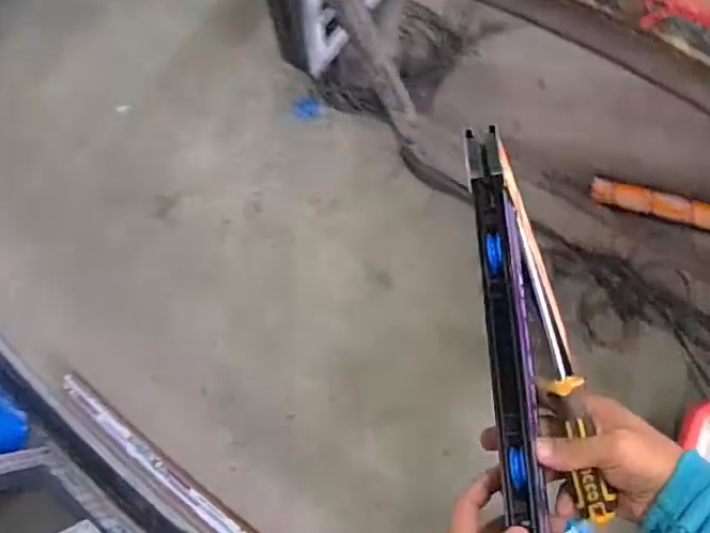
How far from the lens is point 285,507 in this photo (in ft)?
4.11

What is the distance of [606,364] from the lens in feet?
3.81

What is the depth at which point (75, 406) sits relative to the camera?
55.97 inches

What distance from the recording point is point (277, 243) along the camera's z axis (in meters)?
1.40

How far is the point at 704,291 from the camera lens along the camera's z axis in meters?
1.11

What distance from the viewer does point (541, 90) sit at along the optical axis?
1299 millimetres

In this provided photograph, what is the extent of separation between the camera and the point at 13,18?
1.89 m

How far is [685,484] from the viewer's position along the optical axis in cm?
36.7
